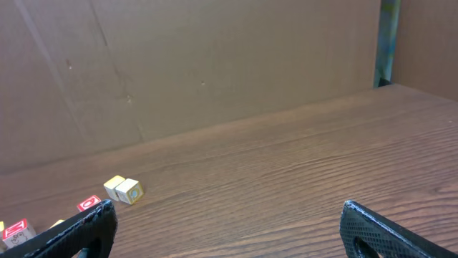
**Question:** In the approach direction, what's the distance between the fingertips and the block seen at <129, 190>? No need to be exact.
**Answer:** 24 centimeters

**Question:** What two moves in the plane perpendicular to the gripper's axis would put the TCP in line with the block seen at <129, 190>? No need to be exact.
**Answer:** Left 17 centimeters; down 19 centimeters

